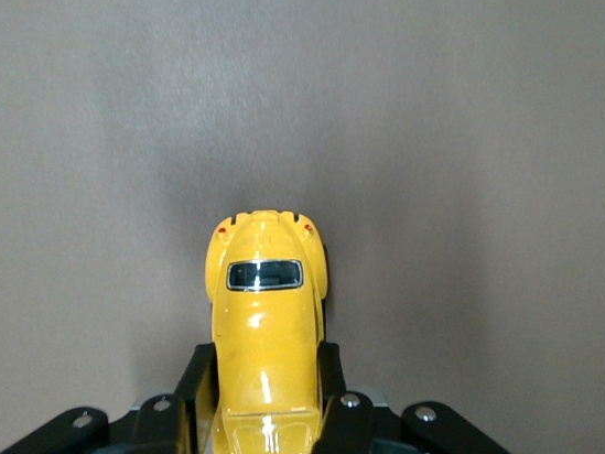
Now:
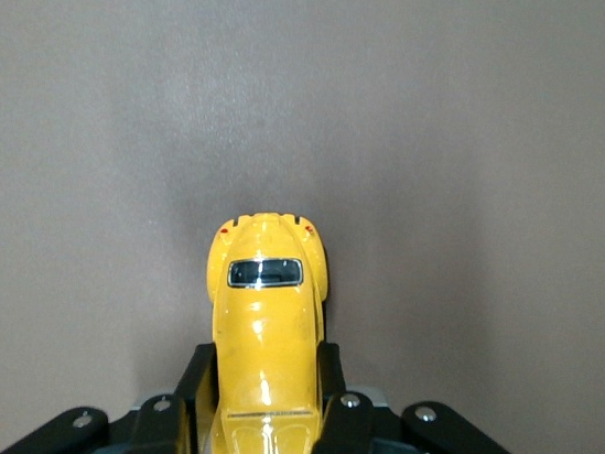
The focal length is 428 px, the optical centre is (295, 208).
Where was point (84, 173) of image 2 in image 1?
out of view
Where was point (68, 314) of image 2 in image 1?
[52, 147]
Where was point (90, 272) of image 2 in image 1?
[73, 103]
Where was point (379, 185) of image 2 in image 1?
[369, 8]
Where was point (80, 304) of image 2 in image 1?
[64, 136]
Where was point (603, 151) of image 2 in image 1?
out of view
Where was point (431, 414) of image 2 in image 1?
on the gripper
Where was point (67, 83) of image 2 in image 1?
out of view
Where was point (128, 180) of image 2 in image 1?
[108, 4]
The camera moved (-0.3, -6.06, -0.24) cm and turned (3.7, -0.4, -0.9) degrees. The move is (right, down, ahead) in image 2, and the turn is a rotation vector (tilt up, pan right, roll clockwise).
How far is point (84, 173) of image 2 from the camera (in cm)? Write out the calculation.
Same point in image 1: out of view, so can't triangulate
Depth by eye: about 17.8 cm
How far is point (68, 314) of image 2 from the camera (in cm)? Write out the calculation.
Same point in image 1: (52, 147)
Lens distortion: small
With the camera's turn undone = (52, 147) rotated by (-3.7, 0.4, 0.9) degrees = (58, 171)
Parallax in y = 171 - 314 = -143 px
Pixels from centre = 171 - 208 = -37 px
Depth = (focal length * move down - pixels from centre * move ahead) / parallax = (428 * (-6.06) - (-37) * (-0.24)) / (-143) = (-2593.68 - 8.88) / (-143) = -2602.56 / (-143) = 18.2 cm
